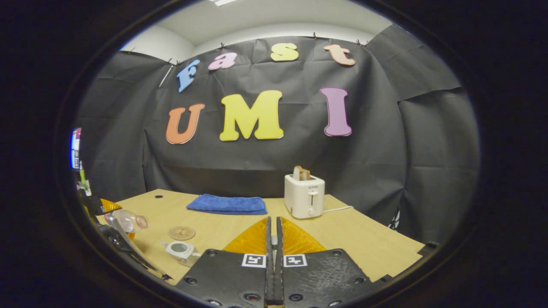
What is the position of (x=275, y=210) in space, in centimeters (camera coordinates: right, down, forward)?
(1.9, 22.1, 60.1)

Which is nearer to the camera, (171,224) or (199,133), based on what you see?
(171,224)

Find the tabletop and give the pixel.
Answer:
[364,239]

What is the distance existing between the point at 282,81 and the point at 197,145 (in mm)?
653

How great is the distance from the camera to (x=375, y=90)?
52.3cm

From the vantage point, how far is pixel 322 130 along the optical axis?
2.151ft

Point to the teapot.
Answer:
[180, 249]

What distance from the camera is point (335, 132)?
641 millimetres

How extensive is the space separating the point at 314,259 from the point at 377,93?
35.93 inches

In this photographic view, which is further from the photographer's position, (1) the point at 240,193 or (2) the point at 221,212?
(1) the point at 240,193

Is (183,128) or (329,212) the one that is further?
(183,128)

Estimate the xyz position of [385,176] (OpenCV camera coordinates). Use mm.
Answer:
(645, 65, 601)

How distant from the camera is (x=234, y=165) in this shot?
29.09 inches

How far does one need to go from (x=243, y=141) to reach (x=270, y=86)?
389 mm

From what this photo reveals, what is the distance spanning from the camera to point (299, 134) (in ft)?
2.21

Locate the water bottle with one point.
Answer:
(127, 220)

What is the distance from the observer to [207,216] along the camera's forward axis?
0.51m

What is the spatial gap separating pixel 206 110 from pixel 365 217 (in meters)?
1.03

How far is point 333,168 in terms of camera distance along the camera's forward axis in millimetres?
691

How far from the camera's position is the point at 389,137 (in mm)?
556
